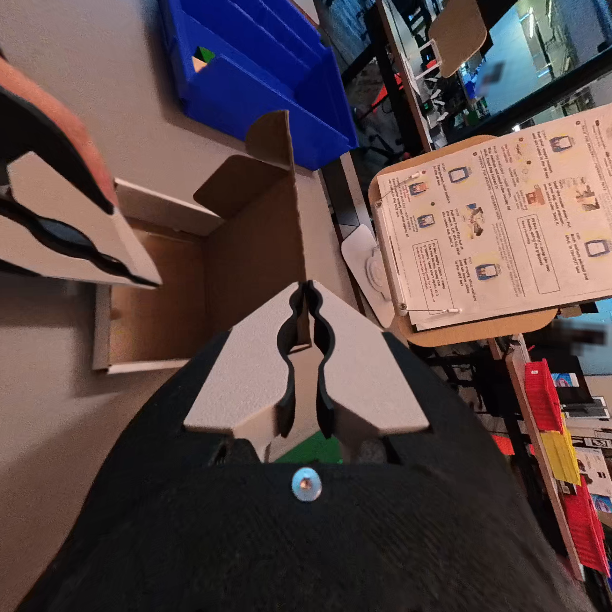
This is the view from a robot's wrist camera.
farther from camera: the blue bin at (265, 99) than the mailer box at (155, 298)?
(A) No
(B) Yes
B
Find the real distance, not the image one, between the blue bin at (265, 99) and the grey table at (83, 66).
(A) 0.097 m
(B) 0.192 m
B
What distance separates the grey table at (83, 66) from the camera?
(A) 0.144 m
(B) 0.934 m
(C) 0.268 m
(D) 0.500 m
C
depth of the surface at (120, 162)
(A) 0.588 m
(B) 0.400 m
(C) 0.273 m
C
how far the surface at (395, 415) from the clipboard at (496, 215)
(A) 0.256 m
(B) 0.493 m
B
